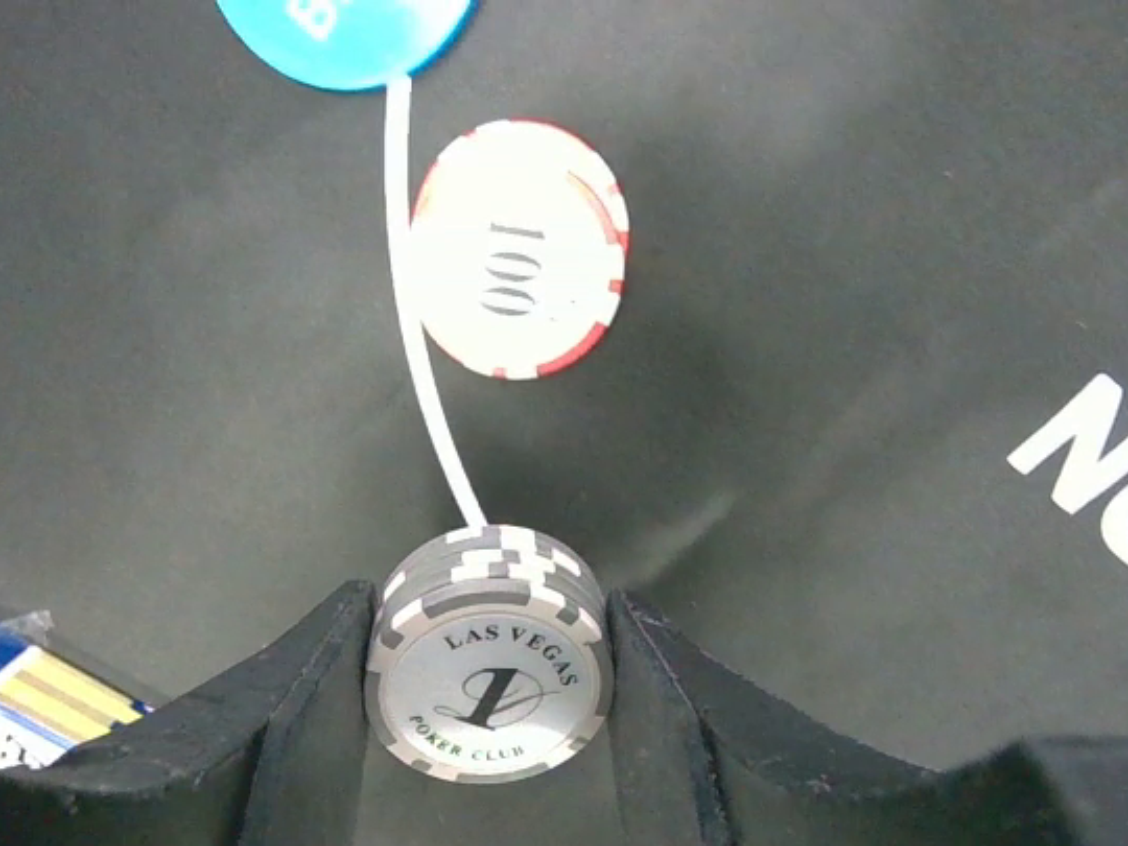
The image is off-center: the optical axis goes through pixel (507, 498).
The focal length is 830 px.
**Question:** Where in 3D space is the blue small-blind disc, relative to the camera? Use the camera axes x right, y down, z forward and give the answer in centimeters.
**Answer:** (-3.1, -8.0, 14.2)

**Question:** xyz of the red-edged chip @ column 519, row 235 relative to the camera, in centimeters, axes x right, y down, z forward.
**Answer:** (0.2, -4.8, 15.0)

